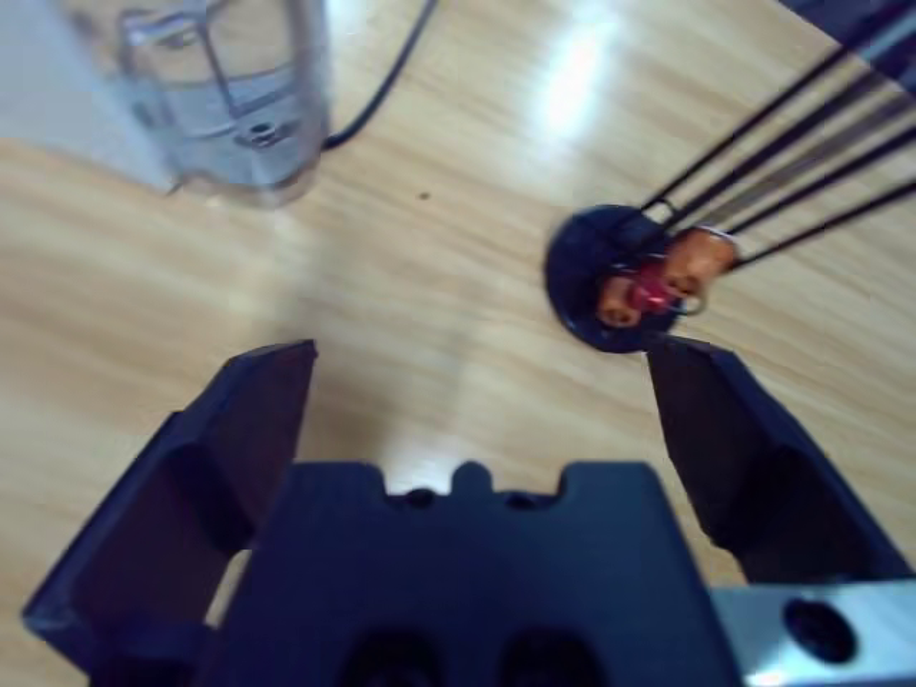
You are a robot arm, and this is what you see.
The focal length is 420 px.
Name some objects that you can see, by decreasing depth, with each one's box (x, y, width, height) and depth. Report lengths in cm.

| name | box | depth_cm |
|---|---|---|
| black cable | [322, 0, 116, 150] | 27.3 |
| clear plastic pitcher | [63, 0, 266, 200] | 18.0 |

